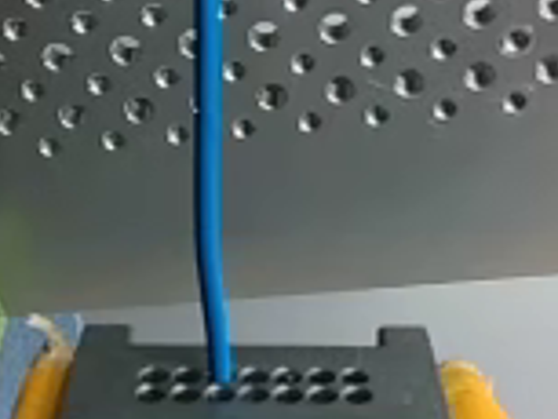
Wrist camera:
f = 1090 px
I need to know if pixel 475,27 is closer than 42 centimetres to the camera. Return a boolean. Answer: True
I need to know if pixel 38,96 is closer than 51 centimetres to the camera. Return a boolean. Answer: True
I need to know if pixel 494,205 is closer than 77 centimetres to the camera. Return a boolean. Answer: True
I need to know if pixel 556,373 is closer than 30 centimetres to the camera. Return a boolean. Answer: False
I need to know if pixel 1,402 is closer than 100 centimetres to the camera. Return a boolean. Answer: True
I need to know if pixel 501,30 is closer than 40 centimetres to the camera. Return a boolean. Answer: True
